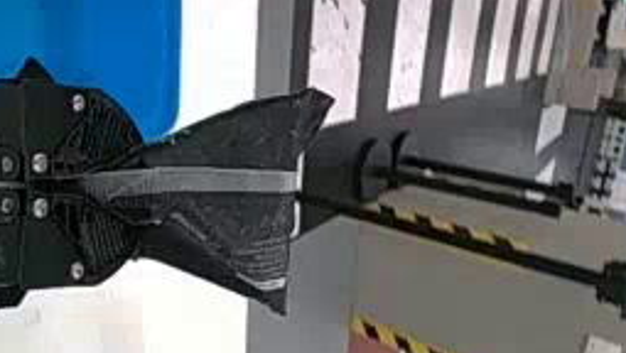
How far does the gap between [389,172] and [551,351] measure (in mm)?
1069

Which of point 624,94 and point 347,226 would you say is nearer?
point 347,226

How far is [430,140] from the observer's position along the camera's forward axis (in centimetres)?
332.2

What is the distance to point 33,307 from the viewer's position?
1.375 feet

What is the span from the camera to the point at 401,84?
9.049ft

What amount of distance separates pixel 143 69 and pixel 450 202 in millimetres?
2531

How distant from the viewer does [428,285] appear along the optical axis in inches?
100.98

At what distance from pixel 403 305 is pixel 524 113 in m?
3.50

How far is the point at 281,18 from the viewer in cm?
181.3

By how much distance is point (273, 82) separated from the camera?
185.5 centimetres

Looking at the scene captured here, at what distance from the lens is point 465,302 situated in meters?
2.48

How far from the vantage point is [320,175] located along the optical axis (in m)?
2.28

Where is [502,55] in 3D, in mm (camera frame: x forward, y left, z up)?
(4233, -1502, 967)

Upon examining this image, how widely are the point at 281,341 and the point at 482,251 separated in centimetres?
107.6

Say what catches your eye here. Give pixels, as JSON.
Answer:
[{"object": "creased black packet", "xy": [224, 194]}]

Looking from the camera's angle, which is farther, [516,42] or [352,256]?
[516,42]

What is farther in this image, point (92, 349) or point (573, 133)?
point (573, 133)

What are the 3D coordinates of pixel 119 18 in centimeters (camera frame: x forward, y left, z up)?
(38.6, 14.1, 11.5)
